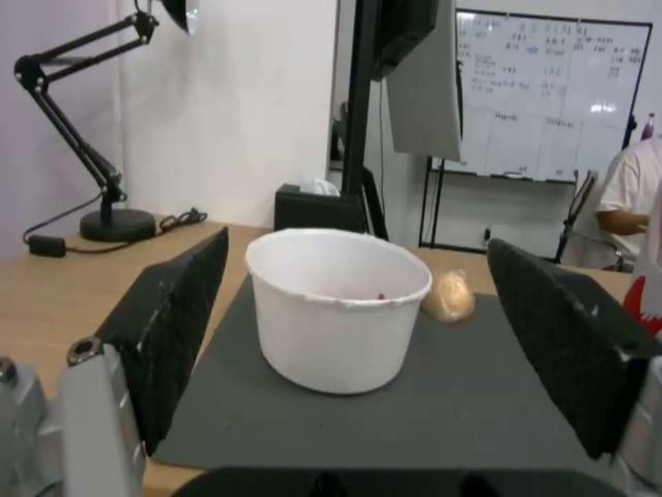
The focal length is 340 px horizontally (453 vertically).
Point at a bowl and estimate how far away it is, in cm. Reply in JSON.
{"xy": [338, 307], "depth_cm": 31.5}
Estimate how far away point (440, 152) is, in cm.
190.8
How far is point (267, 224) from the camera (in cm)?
89.7
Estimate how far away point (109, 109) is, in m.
0.815
